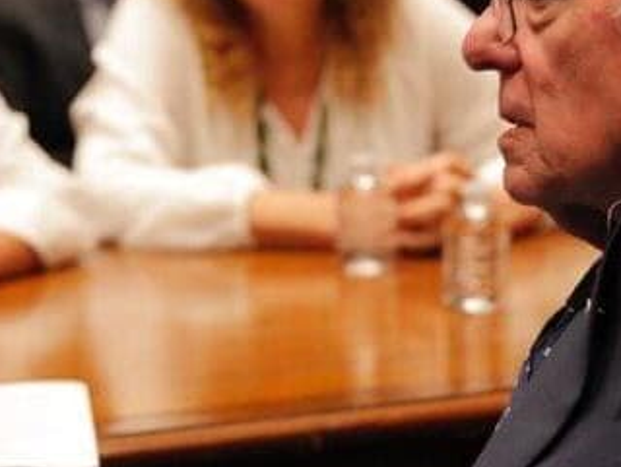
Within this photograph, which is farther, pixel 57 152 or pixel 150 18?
pixel 57 152

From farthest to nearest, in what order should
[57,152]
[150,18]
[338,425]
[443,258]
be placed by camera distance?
[57,152]
[150,18]
[443,258]
[338,425]

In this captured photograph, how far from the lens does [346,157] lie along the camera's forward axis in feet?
10.2

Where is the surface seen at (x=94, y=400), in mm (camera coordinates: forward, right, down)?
(2045, -210, 162)

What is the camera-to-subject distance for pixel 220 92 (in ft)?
10.1

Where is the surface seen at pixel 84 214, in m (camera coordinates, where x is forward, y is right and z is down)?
(2.86, -0.31, -0.03)

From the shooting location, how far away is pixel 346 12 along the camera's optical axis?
10.4ft

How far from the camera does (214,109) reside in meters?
3.10

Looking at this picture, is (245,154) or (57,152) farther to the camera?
(57,152)

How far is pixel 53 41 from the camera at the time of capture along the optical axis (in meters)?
3.98

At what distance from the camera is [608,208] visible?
1.44 m

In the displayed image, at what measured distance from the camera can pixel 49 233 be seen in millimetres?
2681

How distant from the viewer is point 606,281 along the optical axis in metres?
1.22

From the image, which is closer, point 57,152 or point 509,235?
point 509,235

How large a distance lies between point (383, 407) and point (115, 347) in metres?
0.37

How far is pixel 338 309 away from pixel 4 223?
1.55 feet

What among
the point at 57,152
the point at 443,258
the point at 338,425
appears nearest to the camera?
the point at 338,425

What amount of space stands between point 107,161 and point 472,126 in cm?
57

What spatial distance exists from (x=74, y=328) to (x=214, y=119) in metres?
0.79

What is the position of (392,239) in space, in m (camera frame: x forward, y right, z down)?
(2.67, 0.11, 0.01)

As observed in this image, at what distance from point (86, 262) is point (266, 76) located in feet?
1.70

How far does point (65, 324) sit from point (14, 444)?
51cm

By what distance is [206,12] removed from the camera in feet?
10.2
